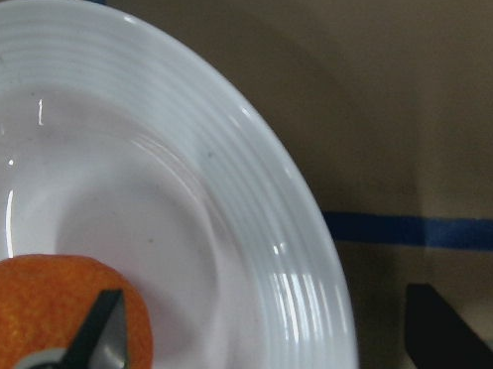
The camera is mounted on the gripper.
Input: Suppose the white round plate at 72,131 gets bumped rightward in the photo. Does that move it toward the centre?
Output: yes
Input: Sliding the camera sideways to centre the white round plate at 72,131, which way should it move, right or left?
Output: left
